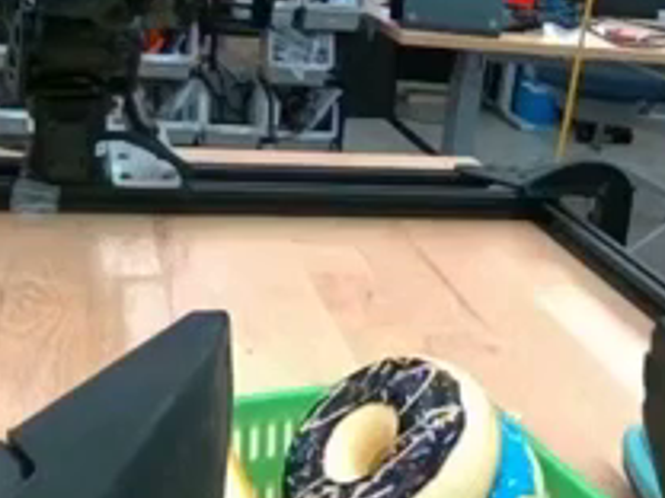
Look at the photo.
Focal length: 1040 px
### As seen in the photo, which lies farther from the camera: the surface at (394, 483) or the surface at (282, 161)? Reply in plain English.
Comparing the surface at (282, 161) and the surface at (394, 483), the more distant object is the surface at (282, 161).

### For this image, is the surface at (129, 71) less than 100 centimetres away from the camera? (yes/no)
Yes

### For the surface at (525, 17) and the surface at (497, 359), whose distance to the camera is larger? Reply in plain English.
In terms of distance to the camera, between the surface at (525, 17) and the surface at (497, 359) the larger belongs to the surface at (525, 17).

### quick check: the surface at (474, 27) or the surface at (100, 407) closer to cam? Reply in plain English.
Weighing the surface at (474, 27) against the surface at (100, 407) for camera distance, the nearer is the surface at (100, 407).

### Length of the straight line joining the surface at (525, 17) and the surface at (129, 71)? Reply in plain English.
distance from the surface at (525, 17) to the surface at (129, 71) is roughly 191.0 centimetres

